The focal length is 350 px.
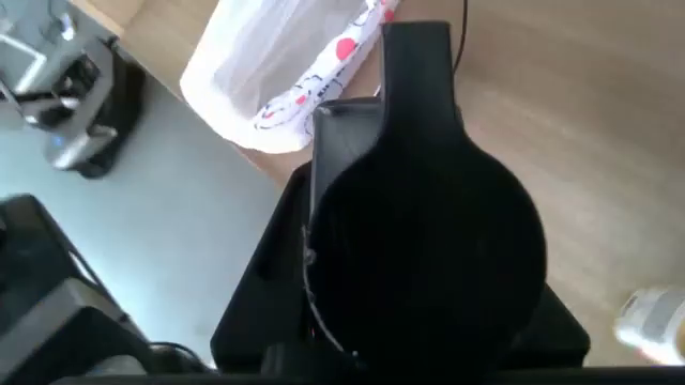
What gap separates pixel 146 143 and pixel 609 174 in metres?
1.876

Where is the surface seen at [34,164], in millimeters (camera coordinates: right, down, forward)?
(-1715, -157, 1970)

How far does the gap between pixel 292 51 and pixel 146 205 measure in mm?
1365

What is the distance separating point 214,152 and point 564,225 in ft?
4.857

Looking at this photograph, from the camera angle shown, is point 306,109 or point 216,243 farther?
point 216,243

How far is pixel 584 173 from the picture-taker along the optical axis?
0.368 meters

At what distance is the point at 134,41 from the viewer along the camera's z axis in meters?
0.778

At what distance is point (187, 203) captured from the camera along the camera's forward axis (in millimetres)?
1534

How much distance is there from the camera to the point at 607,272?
0.333 metres

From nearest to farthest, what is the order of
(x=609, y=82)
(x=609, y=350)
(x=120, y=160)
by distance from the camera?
(x=609, y=350) < (x=609, y=82) < (x=120, y=160)

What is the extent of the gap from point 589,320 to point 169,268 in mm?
1477

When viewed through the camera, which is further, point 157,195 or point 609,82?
point 157,195

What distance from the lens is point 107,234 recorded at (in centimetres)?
161.5

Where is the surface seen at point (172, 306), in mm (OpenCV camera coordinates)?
(-655, 460, 1387)

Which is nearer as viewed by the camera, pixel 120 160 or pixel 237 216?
pixel 237 216

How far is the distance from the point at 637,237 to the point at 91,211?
6.659 ft

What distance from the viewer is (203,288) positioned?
1.370m

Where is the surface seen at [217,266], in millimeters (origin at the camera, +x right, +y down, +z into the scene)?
(-473, 299, 1380)

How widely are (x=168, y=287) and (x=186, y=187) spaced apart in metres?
0.435

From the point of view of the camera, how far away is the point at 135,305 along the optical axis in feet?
4.730

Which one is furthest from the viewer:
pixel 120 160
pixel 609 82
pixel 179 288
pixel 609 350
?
pixel 120 160

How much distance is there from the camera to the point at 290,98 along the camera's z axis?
16.83 inches

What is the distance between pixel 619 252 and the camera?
0.334 metres
